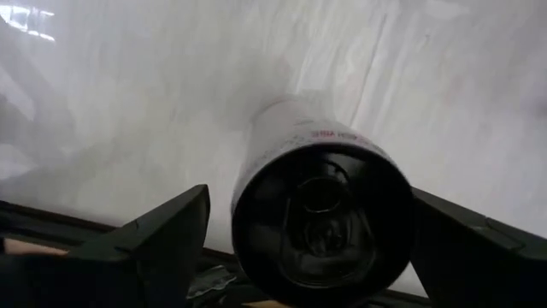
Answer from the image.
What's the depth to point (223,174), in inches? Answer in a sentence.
The depth is 9.4 inches.
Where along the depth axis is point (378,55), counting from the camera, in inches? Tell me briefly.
Roughly 8.5 inches from the viewpoint.
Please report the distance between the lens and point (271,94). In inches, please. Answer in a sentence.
I'd say 8.8 inches.
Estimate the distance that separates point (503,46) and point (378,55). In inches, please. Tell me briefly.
About 3.9 inches.
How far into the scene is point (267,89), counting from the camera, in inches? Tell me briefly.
8.7 inches.
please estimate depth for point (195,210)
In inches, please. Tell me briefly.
Roughly 3.5 inches from the viewpoint.
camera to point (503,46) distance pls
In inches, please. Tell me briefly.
8.5 inches, roughly.
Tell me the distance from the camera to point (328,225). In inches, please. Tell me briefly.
Maybe 3.6 inches.
